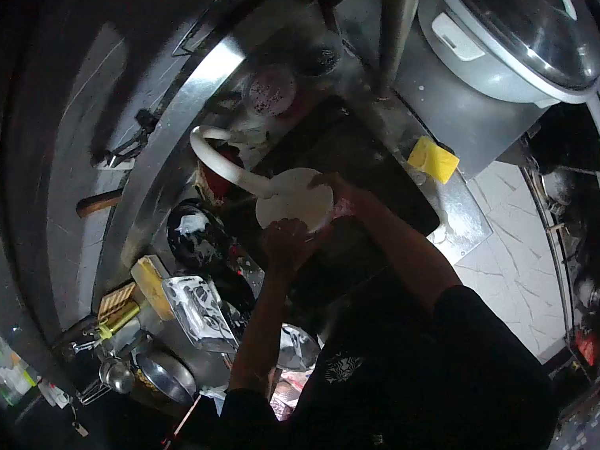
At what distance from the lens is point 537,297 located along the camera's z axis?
1.268 metres

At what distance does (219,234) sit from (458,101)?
709 mm

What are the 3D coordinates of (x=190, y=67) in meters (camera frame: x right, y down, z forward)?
(-0.216, -0.292, 0.356)

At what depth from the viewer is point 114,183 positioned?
44.6 cm

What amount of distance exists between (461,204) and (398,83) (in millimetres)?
315

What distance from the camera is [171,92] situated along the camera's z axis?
373mm

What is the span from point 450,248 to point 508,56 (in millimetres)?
462

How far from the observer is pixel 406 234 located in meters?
0.426

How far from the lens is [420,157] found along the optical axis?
0.452 m

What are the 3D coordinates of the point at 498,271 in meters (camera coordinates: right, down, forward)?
(1.389, 0.340, 1.276)

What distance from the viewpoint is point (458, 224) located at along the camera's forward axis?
494 mm

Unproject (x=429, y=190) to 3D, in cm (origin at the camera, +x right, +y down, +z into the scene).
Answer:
(29.1, -7.9, 48.9)

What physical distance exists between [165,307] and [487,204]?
1785mm

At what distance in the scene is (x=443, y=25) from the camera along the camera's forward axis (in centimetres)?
22.7

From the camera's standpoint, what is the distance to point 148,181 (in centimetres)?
50.4

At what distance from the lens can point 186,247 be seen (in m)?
0.679
